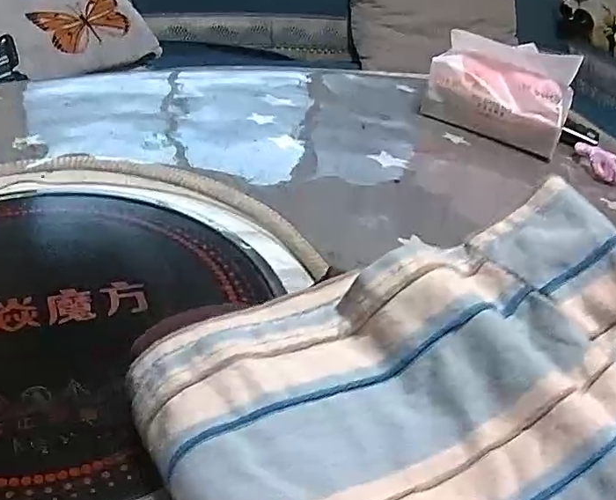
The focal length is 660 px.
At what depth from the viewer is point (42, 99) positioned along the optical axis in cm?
48.8

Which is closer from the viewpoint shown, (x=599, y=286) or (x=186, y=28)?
(x=599, y=286)

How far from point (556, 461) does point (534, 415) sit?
0.059 feet

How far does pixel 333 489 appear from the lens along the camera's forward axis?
18.5 centimetres

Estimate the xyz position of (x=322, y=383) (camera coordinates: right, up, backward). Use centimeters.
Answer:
(0.5, -4.5, -22.1)

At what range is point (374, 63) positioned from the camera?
1.944m

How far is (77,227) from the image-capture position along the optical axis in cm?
33.4

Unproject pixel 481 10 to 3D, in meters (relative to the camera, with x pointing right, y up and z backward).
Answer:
(0.560, 0.799, -1.986)

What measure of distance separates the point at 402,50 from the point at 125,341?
5.967ft

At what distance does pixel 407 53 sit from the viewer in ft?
6.318

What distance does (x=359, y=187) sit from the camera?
16.34 inches

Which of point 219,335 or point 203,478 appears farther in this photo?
point 219,335

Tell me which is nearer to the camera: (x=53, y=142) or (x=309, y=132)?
(x=53, y=142)

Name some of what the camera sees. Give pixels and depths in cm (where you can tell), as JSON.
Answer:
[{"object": "folded striped garment", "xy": [465, 446], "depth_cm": 20.4}, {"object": "pink hair tie", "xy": [610, 165]}, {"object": "tissue pack", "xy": [500, 94], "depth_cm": 53.3}]

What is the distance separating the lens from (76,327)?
0.868 feet

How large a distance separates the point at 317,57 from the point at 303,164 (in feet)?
5.243

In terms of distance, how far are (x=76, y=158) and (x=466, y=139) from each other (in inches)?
12.28

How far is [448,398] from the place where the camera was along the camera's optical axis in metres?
0.218
